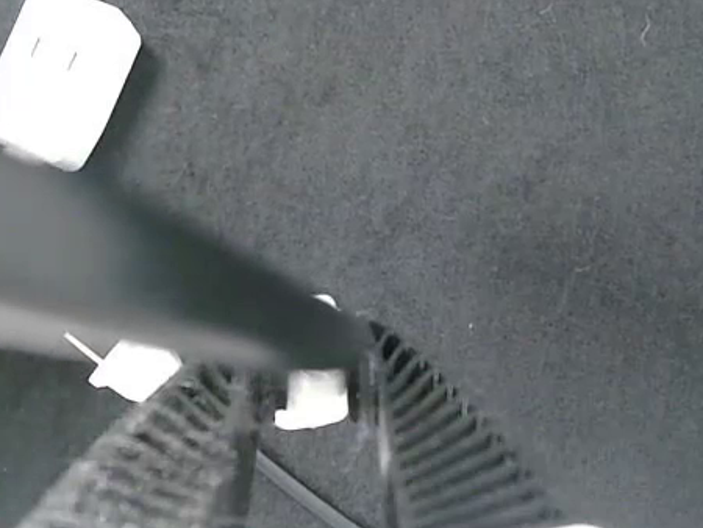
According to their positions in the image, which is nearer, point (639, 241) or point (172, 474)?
point (172, 474)

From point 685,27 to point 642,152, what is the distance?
0.046 metres

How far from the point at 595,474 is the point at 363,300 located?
91mm

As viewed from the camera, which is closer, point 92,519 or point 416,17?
point 92,519

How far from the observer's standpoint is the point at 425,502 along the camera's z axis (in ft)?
0.290

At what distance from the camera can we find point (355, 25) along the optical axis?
237 millimetres

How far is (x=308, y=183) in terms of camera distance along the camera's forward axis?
0.762 feet

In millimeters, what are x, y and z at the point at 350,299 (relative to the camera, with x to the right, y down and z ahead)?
(0, 11, 228)

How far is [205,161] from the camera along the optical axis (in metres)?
0.233

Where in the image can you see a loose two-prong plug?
(132, 366)

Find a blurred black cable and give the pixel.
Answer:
(44, 274)

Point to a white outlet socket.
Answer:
[60, 77]

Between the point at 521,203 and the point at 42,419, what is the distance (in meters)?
0.168

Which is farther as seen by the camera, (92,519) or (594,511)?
(594,511)

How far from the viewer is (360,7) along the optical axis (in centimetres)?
23.7

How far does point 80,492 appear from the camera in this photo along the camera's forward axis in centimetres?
8.8

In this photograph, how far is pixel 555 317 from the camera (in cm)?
22.6

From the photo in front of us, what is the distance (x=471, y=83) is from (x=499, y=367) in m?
0.095

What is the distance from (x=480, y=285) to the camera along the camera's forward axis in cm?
22.8

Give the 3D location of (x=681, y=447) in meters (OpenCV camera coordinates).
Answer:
(0.105, 0.058, 0.223)
